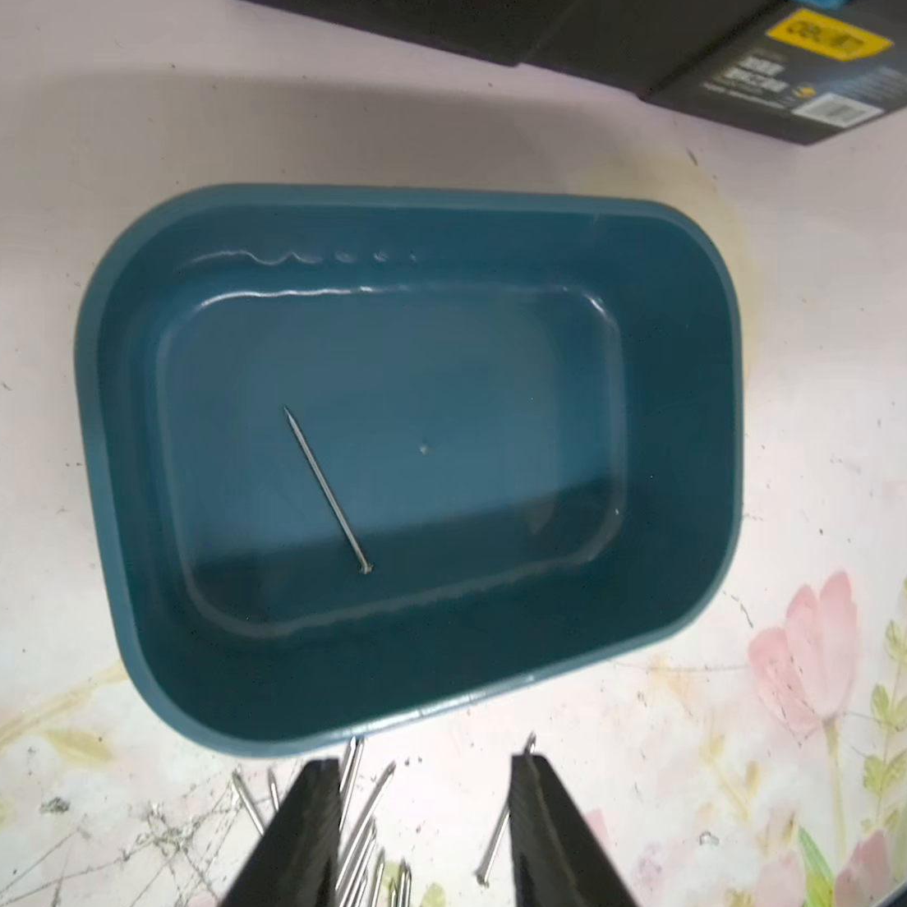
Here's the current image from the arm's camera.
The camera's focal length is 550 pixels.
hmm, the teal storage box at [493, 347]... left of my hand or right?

right

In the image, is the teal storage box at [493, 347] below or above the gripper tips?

above

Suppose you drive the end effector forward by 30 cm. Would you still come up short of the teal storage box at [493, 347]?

no

